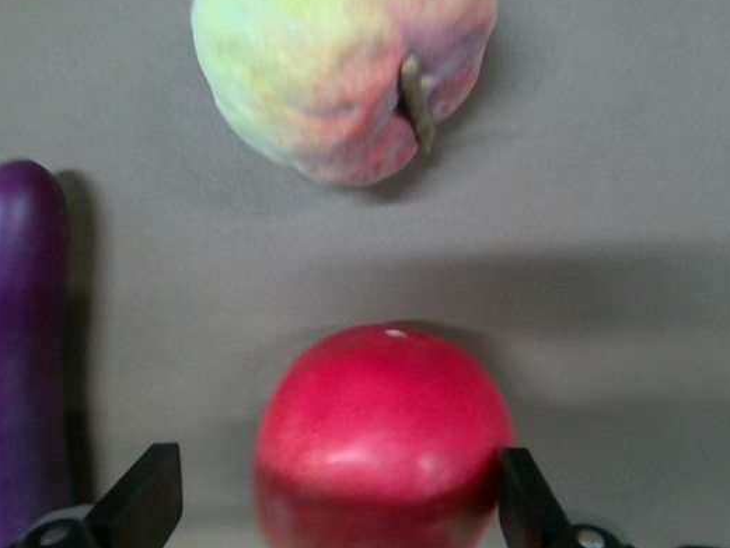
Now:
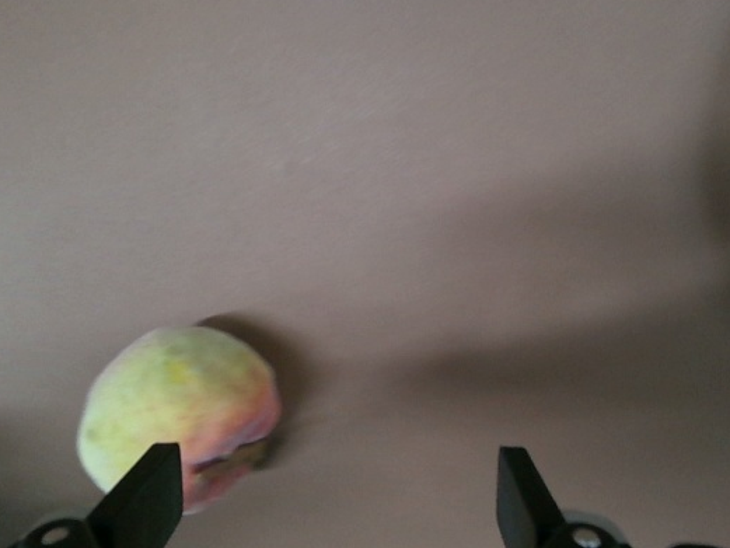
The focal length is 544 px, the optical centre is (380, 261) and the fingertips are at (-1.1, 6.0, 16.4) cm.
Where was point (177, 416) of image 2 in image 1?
out of view
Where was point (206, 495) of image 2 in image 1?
[368, 152]
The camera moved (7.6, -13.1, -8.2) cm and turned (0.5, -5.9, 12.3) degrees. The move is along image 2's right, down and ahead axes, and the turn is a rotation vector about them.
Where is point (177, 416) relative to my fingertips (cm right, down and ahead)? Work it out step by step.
Same point in image 1: out of view, so can't triangulate
Depth ≈ 19.9 cm
Right of the camera = (x - centre x) · depth / focal length = (177 - 380) · 19.9 / 544 = -7.4 cm
Down from the camera = (y - centre y) · depth / focal length = (416 - 261) · 19.9 / 544 = 5.7 cm
Offset = (right, down, depth) - fingertips = (-7.4, 5.7, 19.9) - (-1.1, 6.0, 16.4) = (-6.3, -0.3, 3.5) cm
Between the fingers? no
